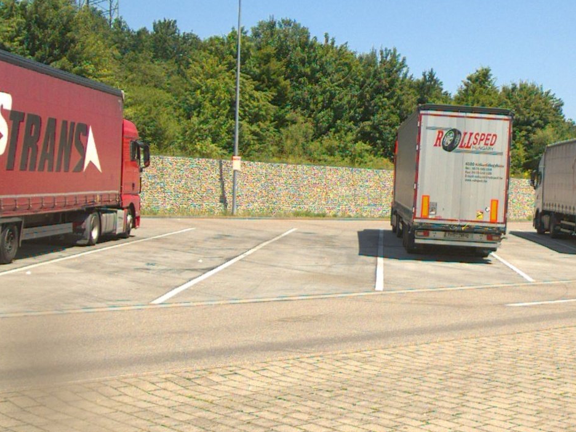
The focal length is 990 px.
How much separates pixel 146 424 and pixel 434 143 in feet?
67.7

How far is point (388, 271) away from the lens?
22.8 meters

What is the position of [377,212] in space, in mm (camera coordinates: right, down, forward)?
(5006, -183, 55434)

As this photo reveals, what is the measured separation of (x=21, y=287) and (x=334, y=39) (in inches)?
1830

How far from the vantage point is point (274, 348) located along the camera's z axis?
10759 millimetres

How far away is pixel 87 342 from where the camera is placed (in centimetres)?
1127

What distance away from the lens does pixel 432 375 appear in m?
8.27

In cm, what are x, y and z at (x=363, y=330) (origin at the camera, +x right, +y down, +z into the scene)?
(93, 134, 1221)

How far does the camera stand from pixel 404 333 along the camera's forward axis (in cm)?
1186

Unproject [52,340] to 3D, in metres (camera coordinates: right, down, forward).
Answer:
(-2.59, 1.31, 11.41)

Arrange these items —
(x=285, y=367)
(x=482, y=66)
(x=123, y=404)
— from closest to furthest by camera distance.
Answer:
(x=123, y=404) → (x=285, y=367) → (x=482, y=66)

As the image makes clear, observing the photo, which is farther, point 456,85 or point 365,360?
point 456,85

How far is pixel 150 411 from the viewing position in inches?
269

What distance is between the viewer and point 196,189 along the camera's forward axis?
157 feet

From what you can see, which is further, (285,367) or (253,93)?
(253,93)

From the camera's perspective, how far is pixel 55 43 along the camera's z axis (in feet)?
151

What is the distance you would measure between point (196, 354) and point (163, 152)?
39.9 m

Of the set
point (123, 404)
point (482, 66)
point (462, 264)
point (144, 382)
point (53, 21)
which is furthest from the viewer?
point (482, 66)

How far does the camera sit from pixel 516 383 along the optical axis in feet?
26.3

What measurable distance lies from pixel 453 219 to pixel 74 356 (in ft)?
57.8

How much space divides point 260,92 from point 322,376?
4725 cm

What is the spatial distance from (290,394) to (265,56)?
49.8m

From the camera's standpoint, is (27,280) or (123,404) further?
(27,280)
